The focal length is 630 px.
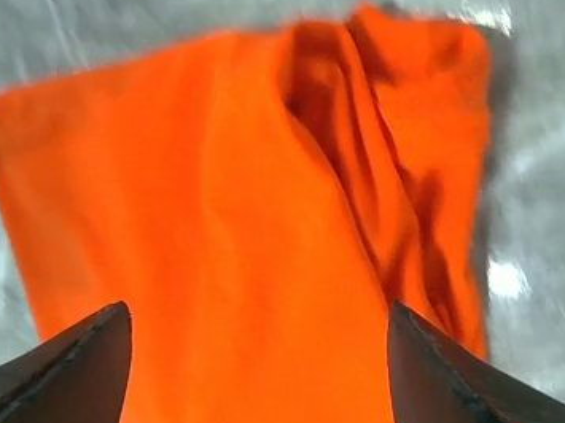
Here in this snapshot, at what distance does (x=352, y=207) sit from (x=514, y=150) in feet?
0.181

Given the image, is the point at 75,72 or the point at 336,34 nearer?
the point at 336,34

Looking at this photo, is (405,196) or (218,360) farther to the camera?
(218,360)

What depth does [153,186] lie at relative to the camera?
0.850 feet

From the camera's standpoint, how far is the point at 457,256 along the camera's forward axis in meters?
0.205

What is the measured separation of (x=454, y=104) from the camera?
0.194 metres

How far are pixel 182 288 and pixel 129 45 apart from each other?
0.108 metres

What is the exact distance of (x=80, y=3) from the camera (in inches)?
11.05

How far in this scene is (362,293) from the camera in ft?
0.683

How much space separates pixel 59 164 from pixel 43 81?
3.7 cm

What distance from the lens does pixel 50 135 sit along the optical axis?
0.281m

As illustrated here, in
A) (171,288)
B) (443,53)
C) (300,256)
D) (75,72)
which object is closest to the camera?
(443,53)

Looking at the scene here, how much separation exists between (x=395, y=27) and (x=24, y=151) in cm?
18.2

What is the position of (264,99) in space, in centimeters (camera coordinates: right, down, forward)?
(-0.6, -3.5, 19.8)

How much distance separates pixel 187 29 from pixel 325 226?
106 millimetres

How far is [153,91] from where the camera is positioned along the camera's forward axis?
0.812 ft

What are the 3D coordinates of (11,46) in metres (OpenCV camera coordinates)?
(-0.135, -0.082, 0.313)

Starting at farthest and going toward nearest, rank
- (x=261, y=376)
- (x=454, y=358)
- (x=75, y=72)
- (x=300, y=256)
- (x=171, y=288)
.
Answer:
(x=75, y=72) → (x=171, y=288) → (x=261, y=376) → (x=300, y=256) → (x=454, y=358)

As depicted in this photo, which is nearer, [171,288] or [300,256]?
[300,256]

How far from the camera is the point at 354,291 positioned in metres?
0.210

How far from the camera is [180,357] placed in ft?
0.872

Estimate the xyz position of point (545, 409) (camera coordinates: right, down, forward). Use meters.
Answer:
(0.035, 0.027, 0.083)
